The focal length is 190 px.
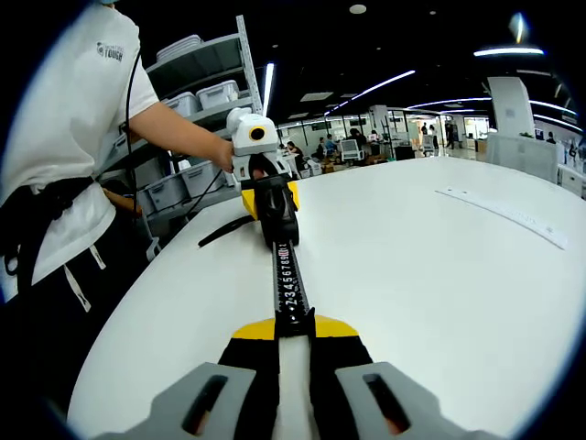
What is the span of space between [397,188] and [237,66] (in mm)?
1749

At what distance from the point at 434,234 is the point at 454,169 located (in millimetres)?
481

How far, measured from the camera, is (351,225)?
0.26m

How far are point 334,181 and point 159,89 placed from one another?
178.2cm

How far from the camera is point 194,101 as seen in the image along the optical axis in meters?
1.06

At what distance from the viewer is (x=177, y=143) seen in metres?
0.32

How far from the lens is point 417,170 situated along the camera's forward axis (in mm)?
502

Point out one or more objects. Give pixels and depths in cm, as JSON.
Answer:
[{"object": "blade", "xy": [286, 285], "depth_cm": 14.7}, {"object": "case", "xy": [276, 211], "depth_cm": 21.8}]

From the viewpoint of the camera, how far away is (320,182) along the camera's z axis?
560 mm

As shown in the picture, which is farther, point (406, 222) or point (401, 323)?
point (406, 222)

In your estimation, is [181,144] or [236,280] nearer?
[236,280]

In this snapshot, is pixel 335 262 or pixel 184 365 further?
pixel 335 262

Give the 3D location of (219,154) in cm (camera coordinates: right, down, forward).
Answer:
(-15.4, -14.3, 34.6)

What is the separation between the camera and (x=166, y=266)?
0.26 metres

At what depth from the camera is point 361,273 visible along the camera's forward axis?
0.16 meters

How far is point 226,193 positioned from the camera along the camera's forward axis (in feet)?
3.73

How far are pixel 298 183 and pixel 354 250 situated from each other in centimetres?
45.9

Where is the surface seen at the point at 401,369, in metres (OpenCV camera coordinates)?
(0.057, 0.078, 0.072)
